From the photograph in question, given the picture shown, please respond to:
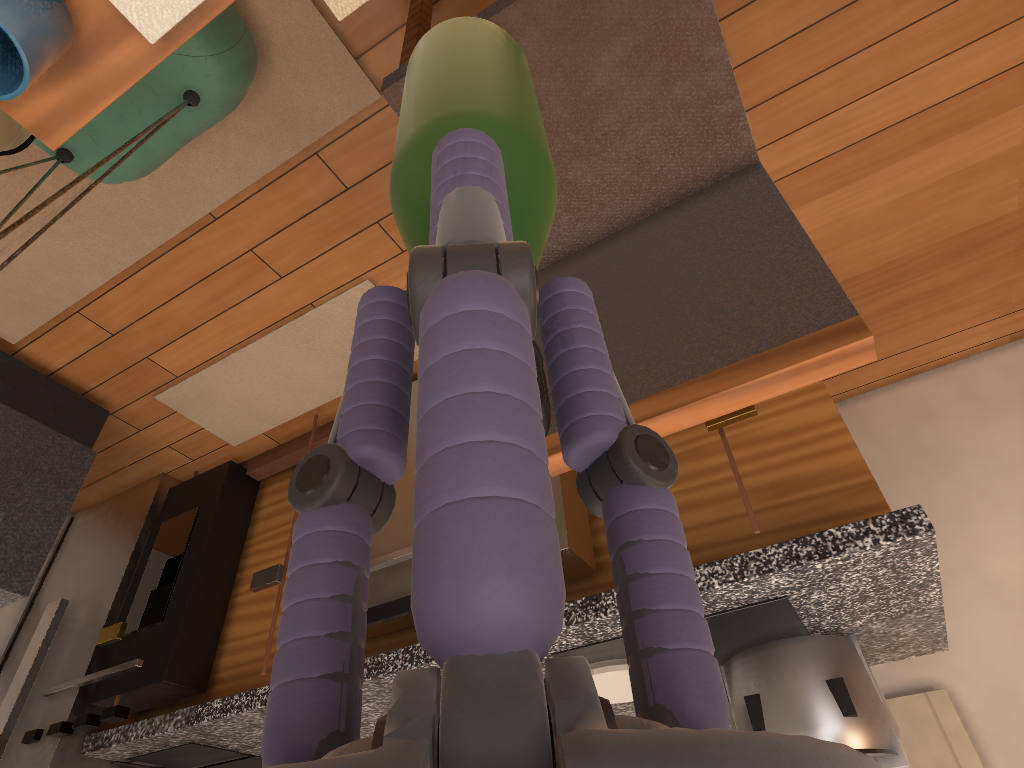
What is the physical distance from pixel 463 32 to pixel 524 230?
99mm

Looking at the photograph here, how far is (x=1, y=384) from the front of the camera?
1.73 meters

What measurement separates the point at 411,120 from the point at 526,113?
31 millimetres

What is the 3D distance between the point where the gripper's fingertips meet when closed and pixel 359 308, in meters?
0.03

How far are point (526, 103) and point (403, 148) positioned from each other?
4.0cm

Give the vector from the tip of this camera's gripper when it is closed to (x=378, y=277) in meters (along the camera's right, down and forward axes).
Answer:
(-0.364, -0.277, 1.570)

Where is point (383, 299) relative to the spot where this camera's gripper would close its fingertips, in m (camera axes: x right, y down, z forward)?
(-0.021, 0.000, 0.008)

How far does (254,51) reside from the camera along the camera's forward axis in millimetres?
1211

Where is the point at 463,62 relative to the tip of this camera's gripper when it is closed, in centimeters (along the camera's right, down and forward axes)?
(-0.6, -7.4, 4.6)

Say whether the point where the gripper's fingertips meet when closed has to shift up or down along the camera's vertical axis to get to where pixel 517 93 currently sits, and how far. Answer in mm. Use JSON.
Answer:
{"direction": "up", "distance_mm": 62}

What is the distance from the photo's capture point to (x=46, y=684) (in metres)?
1.91

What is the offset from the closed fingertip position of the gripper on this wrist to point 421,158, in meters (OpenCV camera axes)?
(-0.014, -0.035, 0.017)

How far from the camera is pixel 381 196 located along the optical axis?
1517mm

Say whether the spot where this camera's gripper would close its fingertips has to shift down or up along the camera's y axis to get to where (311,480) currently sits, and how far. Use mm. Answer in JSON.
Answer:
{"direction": "down", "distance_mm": 37}

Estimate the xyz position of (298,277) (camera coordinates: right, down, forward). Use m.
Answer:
(-0.589, -0.294, 1.687)

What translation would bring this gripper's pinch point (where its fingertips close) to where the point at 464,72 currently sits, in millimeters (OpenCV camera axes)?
(-5, -68, 40)

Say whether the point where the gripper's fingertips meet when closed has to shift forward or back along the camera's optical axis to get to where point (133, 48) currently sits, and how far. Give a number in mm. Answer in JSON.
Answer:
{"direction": "forward", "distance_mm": 443}

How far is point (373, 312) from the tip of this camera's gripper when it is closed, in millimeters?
24

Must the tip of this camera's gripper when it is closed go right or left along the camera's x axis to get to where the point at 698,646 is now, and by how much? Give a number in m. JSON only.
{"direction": "right", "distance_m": 0.036}

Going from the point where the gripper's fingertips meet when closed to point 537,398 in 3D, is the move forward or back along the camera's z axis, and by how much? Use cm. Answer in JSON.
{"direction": "back", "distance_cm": 6.5}
